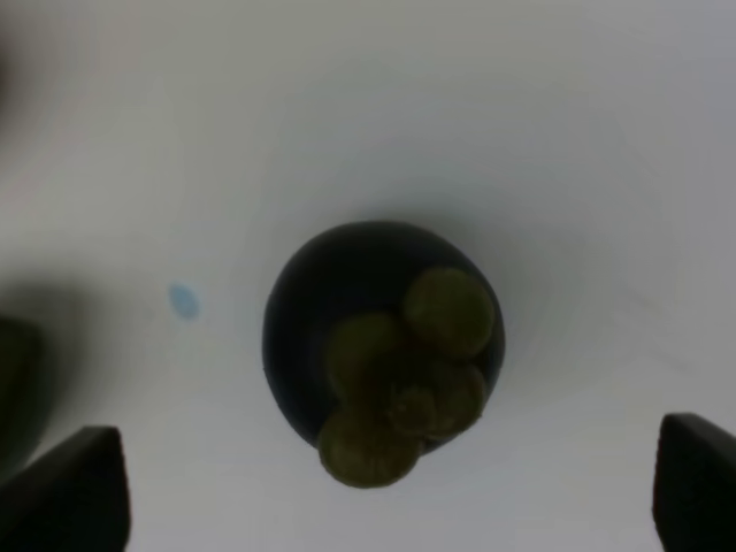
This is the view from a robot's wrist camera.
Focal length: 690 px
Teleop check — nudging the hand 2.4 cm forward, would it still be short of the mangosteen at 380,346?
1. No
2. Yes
2.
